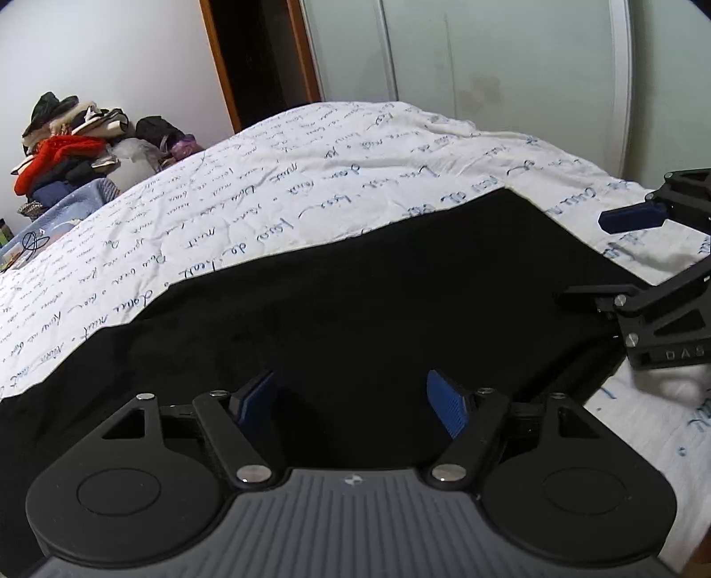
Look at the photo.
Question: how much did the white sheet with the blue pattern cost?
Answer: can't tell from the photo

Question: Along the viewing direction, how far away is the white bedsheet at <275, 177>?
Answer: 40.0 cm

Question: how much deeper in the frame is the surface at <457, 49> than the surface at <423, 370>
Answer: 46.1 cm

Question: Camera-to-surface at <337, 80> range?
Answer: 130.1 cm

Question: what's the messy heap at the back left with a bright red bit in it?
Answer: a pile of clothes

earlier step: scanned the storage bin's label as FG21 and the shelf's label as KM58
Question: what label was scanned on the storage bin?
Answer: the storage bin's label was FG21.

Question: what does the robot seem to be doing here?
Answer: it seems to be folding a black garment on a bed.

